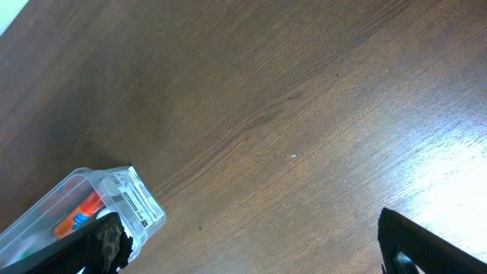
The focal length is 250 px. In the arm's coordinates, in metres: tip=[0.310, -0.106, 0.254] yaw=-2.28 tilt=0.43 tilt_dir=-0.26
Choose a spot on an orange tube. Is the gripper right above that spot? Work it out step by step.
Orange tube: at (92, 205)
Going straight down, the gripper lands at: (277, 152)
Offset right in the picture ≈ -0.280 m
Offset up in the picture ≈ -0.088 m
Picture right, in the arm's axes = (cos(yaw), sin(yaw)) = (cos(-2.28), sin(-2.28)) = (-0.651, -0.759)
Picture up, in the arm's axes = (-sin(yaw), cos(yaw)) = (0.759, -0.651)
Move = offset right × picture right + offset up × picture up = -0.280 × (-0.651, -0.759) + (-0.088) × (0.759, -0.651) = (0.115, 0.270) m
New position = tip + move = (0.310, -0.106) + (0.115, 0.270) = (0.425, 0.164) m
Distance to move = √(0.115² + 0.270²) = 0.293 m
Lined up (within 0.02 m)? 0.293 ≥ 0.02, so no
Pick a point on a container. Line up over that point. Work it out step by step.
Container: at (117, 185)
Going straight down, the gripper lands at: (277, 152)
Offset right in the picture ≈ -0.216 m
Offset up in the picture ≈ -0.047 m
Picture right, in the arm's axes = (cos(yaw), sin(yaw)) = (cos(-2.28), sin(-2.28)) = (-0.651, -0.759)
Picture up, in the arm's axes = (-sin(yaw), cos(yaw)) = (0.759, -0.651)
Move = offset right × picture right + offset up × picture up = -0.216 × (-0.651, -0.759) + (-0.047) × (0.759, -0.651) = (0.105, 0.195) m
New position = tip + move = (0.310, -0.106) + (0.105, 0.195) = (0.415, 0.089) m
Distance to move = √(0.105² + 0.195²) = 0.221 m
Lined up before moving (within 0.02 m)? 0.221 ≥ 0.02, so no
